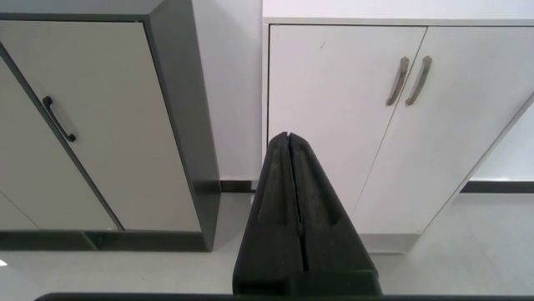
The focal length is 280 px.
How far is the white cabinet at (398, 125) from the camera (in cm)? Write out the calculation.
Real span ≈ 49.3 cm
Endpoints: (264, 125), (511, 125)
Apparent span = 511 − 264 = 247 px
Depth = focal length × real span / apparent span = 280 × 49.3 / 247 = 55.9 cm
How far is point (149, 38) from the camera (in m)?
0.43
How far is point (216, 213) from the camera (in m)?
1.05
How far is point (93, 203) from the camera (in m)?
0.75
